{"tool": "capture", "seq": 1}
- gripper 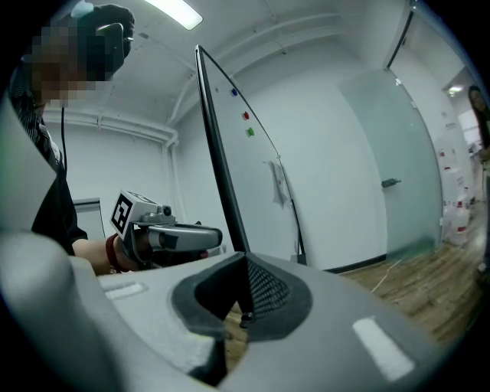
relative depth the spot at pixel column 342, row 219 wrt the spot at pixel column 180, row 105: -59 cm.
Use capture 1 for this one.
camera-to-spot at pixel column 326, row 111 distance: 106 cm.
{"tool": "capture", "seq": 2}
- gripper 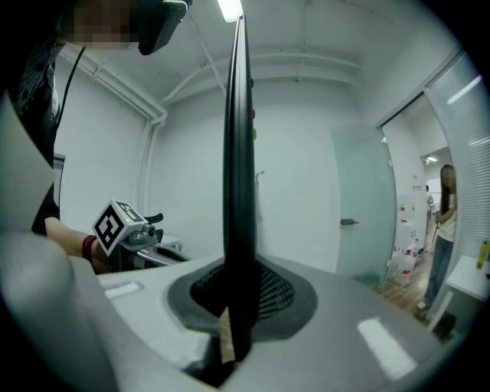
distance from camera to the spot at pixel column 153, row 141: 166 cm.
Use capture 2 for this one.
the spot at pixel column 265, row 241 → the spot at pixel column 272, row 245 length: 10 cm.
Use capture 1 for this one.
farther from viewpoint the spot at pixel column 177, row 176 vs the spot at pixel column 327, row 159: The spot at pixel column 177, row 176.
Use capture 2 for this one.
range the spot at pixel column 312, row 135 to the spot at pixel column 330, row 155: 36 cm.
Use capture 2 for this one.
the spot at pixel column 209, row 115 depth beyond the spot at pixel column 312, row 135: 33 cm.
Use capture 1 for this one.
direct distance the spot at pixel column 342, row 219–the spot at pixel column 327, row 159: 71 cm.
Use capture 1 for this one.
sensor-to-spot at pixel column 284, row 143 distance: 134 cm.
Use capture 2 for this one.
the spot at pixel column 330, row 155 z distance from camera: 133 cm.
